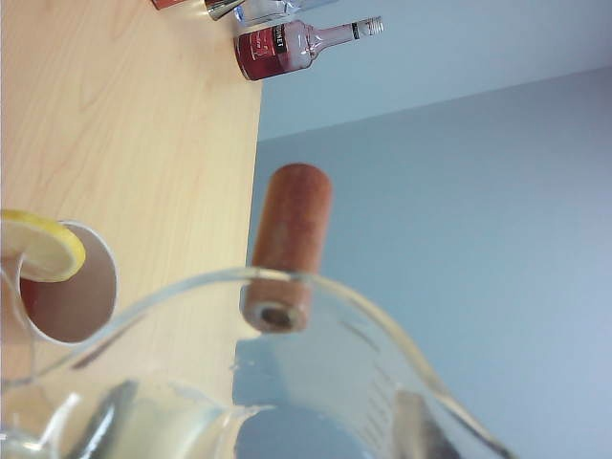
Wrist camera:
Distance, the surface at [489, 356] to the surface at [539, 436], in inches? 10.2
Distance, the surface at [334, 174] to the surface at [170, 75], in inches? 59.4
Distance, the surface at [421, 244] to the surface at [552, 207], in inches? 19.0
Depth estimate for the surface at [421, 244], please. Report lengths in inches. 67.4
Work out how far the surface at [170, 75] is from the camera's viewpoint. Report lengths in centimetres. 58.7
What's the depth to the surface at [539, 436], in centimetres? 126.5
